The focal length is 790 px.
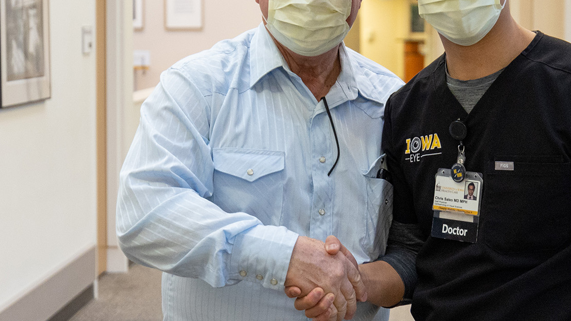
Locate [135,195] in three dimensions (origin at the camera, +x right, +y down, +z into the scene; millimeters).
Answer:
(-273, 64, 1474)

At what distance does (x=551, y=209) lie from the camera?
1.31m

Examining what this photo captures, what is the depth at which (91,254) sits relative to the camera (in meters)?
5.29

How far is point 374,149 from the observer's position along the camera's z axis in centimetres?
166

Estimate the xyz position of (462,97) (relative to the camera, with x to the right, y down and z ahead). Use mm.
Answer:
(332, -117, 1451)

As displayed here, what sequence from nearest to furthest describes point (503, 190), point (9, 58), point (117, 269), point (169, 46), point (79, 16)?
point (503, 190) → point (9, 58) → point (79, 16) → point (117, 269) → point (169, 46)

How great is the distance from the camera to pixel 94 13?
5.37m

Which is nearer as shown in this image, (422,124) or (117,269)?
(422,124)

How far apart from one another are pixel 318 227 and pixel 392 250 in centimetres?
16

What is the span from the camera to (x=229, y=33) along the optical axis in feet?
32.8

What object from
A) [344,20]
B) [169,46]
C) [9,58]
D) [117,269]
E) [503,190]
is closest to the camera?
[503,190]

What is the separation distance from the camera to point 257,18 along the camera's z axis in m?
9.84

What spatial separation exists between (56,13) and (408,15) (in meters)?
10.1

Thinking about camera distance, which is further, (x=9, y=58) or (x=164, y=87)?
(x=9, y=58)

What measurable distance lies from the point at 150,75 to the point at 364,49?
205 inches

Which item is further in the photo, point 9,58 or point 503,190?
point 9,58

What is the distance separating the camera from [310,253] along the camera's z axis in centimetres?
143

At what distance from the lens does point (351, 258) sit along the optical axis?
152 centimetres

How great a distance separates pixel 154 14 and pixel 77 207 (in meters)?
5.49

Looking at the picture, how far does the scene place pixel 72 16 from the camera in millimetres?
5029

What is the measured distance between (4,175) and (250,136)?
2.81 meters

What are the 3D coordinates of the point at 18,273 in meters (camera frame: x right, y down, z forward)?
(-1.38, 0.58, 4.26)

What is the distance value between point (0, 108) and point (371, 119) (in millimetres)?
2790
